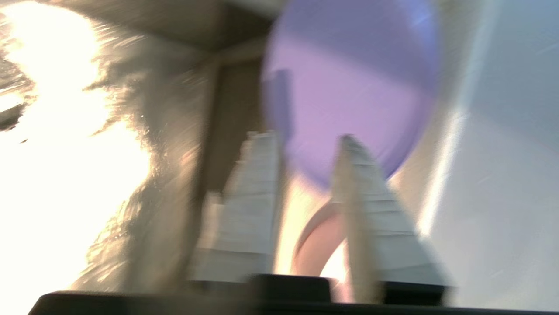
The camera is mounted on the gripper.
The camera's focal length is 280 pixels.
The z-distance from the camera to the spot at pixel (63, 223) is 0.36 m.
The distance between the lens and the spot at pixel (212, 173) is 0.41 m.
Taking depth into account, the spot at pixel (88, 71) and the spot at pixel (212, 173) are 0.20 m apart.
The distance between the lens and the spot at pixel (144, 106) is 0.39 m.
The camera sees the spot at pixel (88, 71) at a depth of 0.35 m.
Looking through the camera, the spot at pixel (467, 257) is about 0.30 m away.
